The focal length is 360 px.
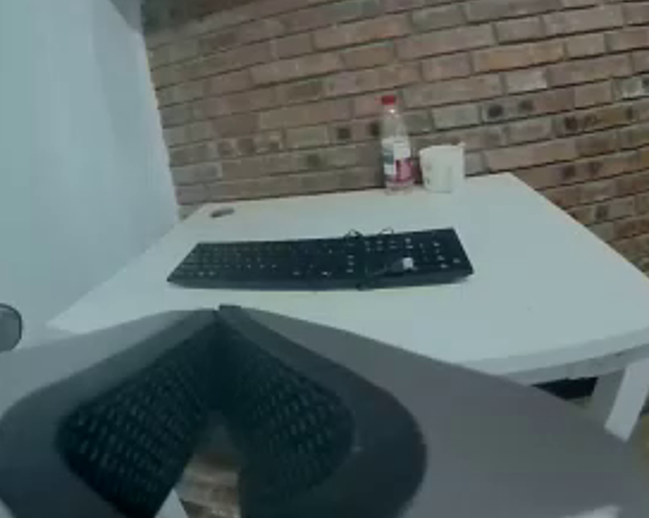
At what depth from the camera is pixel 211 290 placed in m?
0.541

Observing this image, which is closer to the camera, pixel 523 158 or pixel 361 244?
pixel 361 244

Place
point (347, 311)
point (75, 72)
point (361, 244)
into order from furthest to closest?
point (75, 72) > point (361, 244) > point (347, 311)

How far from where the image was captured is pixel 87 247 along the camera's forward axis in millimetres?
801

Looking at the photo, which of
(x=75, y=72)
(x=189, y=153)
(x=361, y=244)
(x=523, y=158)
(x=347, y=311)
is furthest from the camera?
(x=189, y=153)

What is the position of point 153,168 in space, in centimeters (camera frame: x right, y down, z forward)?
(-45.4, -22.9, 88.0)

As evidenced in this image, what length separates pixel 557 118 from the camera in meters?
0.786

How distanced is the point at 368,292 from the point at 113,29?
849mm

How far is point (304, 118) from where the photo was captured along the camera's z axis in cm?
84.2

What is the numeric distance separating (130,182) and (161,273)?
1.127ft

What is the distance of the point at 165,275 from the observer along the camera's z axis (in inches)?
23.46

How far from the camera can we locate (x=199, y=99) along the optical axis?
84.3 cm

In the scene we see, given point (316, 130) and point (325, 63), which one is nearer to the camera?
point (325, 63)

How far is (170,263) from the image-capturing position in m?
0.642

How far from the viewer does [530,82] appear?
757 mm

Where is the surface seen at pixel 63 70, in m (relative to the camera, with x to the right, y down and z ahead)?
(-0.631, -0.433, 0.645)

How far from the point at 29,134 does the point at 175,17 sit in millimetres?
494

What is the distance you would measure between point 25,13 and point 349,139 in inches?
34.08

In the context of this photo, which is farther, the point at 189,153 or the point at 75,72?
the point at 189,153

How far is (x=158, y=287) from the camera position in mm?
559

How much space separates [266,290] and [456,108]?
0.610 m

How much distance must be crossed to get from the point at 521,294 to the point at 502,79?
568 millimetres

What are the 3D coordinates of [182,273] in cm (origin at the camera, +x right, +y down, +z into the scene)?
(-21.8, 3.0, 55.3)
